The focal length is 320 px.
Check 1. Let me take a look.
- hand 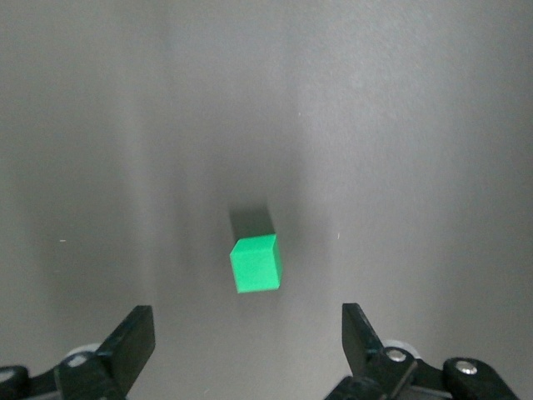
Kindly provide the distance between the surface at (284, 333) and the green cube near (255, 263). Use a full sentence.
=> The vector from the surface at (284, 333) to the green cube near (255, 263) has a length of 9.6 centimeters.
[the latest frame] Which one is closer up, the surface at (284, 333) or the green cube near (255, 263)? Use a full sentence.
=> Weighing the surface at (284, 333) against the green cube near (255, 263) for camera distance, the nearer is the green cube near (255, 263).
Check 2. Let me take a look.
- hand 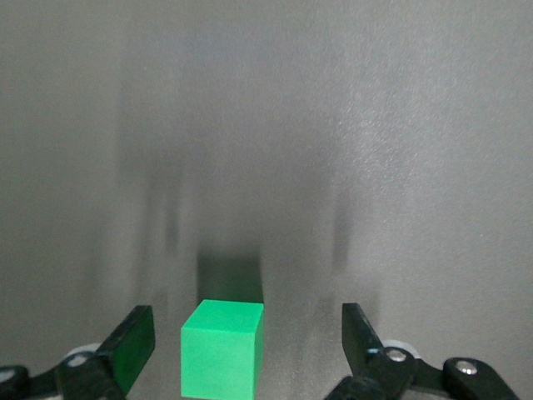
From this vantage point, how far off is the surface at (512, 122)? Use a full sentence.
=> The surface at (512, 122) sits 15.5 centimeters from the camera.
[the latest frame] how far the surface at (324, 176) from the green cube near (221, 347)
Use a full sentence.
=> The surface at (324, 176) and the green cube near (221, 347) are 9.7 centimeters apart.
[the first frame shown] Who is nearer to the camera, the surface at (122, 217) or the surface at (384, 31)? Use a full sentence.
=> Comparing the surface at (122, 217) and the surface at (384, 31), the smaller distance from the camera belongs to the surface at (384, 31).
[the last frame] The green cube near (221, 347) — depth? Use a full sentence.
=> From the lens, the green cube near (221, 347) is about 14.8 centimeters away.
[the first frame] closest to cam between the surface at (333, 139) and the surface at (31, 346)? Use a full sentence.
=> Depth-wise, of the surface at (333, 139) and the surface at (31, 346), the nearer is the surface at (333, 139).
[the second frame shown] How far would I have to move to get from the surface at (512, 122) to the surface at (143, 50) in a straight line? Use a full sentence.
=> The real-world distance between the surface at (512, 122) and the surface at (143, 50) is approximately 19.1 centimeters.
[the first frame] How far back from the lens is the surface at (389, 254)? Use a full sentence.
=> The z-distance from the camera to the surface at (389, 254) is 28.2 centimeters.
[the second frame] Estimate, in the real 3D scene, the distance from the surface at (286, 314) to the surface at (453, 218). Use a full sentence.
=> The distance of the surface at (286, 314) from the surface at (453, 218) is about 10.1 centimeters.
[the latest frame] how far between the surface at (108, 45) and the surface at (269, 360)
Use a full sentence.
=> A string stretched from the surface at (108, 45) to the surface at (269, 360) would measure 19.5 centimeters.
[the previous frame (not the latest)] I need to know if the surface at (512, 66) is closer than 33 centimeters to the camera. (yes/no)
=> Yes.
